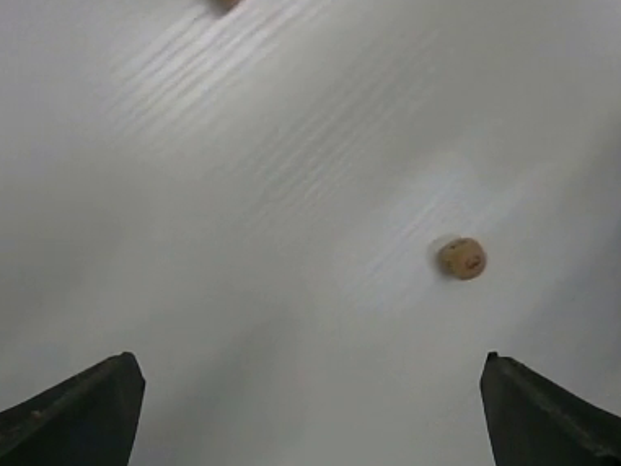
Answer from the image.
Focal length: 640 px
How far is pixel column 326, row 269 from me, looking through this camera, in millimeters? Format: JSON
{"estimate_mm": 285}
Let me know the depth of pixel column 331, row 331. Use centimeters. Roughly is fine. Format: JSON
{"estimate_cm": 29}
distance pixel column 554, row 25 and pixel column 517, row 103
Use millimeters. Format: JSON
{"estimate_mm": 40}
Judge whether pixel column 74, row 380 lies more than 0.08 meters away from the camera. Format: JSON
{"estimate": true}
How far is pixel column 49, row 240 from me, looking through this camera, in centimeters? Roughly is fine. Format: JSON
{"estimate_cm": 25}
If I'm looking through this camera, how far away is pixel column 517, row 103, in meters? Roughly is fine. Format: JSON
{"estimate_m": 0.30}
